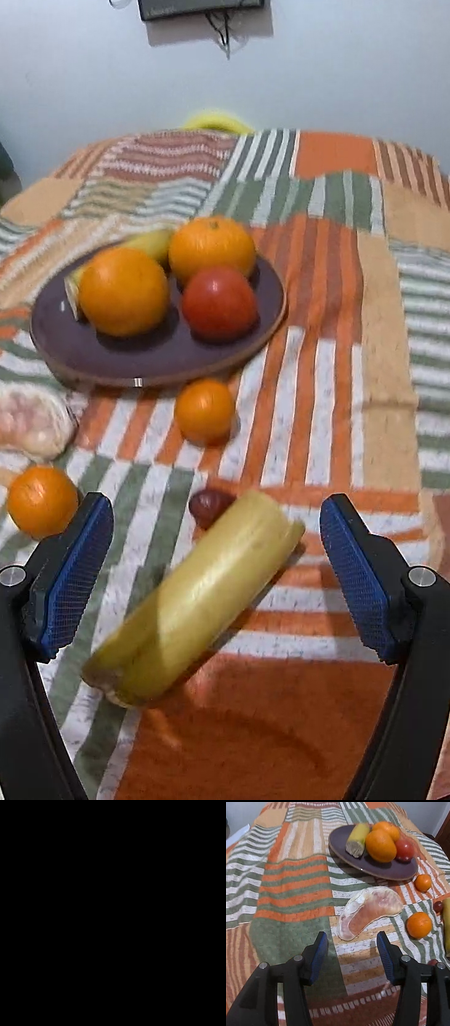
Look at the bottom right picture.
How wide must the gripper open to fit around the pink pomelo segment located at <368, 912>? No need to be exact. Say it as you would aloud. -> Four centimetres.
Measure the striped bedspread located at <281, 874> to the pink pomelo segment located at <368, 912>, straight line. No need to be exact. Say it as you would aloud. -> Fifteen centimetres.
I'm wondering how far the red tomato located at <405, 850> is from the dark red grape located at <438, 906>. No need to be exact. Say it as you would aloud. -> Thirteen centimetres.
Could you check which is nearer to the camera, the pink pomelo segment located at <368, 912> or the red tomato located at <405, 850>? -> The pink pomelo segment.
